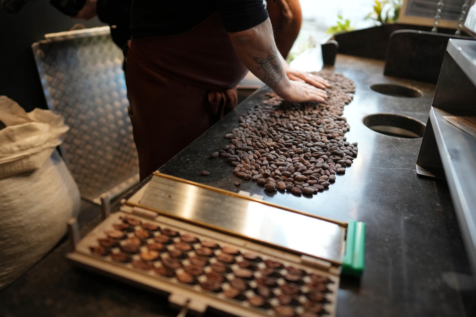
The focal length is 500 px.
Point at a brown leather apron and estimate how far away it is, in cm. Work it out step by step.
Location: (180, 89)
Endpoints: (141, 179), (218, 15)
Size in pixels = √((218 - 141)² + (179 - 15)²) = 181 px
Real size ≈ 47.7 cm
Depth = focal length × real size / size in pixels = 500 × 47.7 / 181 = 131.8 cm
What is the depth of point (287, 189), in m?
1.015
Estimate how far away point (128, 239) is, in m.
0.856
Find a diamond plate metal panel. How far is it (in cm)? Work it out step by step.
Location: (90, 107)
Endpoints: (70, 32), (109, 192)
Size in pixels = √((109 - 70)² + (192 - 32)²) = 165 px
Real size ≈ 63.3 cm
Depth = focal length × real size / size in pixels = 500 × 63.3 / 165 = 191.8 cm
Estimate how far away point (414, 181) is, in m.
1.070
